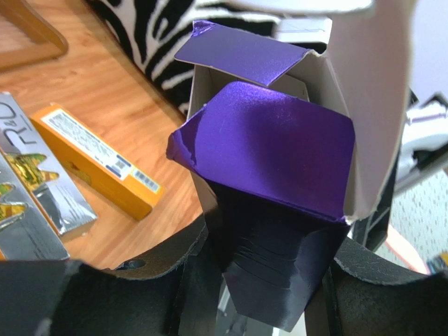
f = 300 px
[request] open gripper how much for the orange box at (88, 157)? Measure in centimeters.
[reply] 5 cm
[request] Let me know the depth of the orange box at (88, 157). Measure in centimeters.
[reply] 38 cm
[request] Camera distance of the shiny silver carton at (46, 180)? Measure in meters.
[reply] 0.33 m
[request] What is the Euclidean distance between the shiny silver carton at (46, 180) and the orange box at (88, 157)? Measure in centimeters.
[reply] 6 cm
